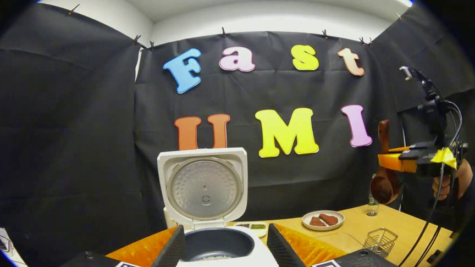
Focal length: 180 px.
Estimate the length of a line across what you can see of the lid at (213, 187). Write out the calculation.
Physical size ≈ 22.1 cm
Edge pixels: (162, 191), (247, 185)
Size in pixels = √((247 − 162)² + (191 − 185)²) = 85 px
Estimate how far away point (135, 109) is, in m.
0.957
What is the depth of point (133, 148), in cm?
90.5
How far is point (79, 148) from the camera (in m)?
0.587
